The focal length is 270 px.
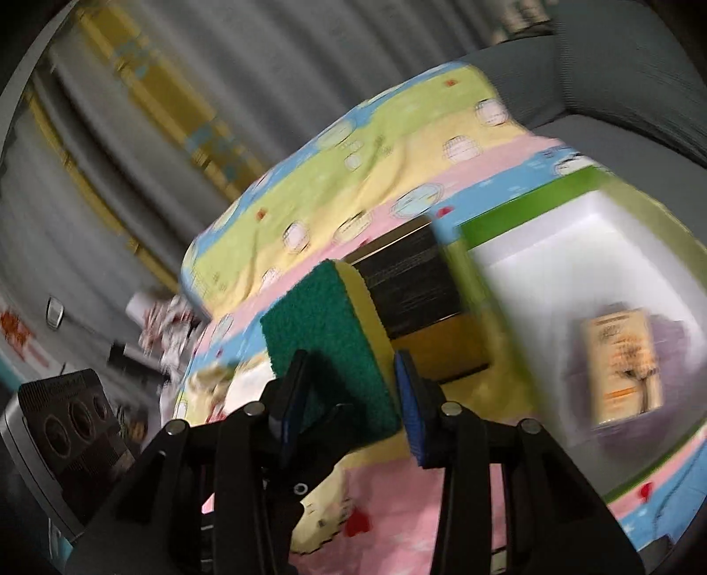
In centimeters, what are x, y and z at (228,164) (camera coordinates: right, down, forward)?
(-49.9, -49.4, 90.7)

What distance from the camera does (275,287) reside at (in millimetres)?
614

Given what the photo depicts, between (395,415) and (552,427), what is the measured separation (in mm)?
153

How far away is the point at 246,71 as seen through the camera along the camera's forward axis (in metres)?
0.70

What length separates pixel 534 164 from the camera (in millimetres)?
353

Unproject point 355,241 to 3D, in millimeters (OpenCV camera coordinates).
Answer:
(0, -95, 526)

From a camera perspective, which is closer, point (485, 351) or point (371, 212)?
point (485, 351)

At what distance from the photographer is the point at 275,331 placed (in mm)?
140

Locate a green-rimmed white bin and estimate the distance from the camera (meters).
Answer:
(570, 248), 0.230 meters

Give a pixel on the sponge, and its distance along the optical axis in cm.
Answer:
(327, 336), 11.8 cm

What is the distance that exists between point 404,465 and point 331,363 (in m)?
0.16

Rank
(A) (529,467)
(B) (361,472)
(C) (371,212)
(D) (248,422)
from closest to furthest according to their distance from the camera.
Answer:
1. (A) (529,467)
2. (D) (248,422)
3. (B) (361,472)
4. (C) (371,212)

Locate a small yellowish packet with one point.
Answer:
(623, 367)

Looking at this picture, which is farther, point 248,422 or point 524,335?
point 524,335

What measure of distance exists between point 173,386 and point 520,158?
1140 millimetres

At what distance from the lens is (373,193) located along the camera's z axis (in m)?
0.57

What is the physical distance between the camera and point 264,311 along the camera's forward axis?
1.845 ft

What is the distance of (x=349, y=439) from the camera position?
0.09 m

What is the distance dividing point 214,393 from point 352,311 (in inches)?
16.01

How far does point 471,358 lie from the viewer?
0.21 meters
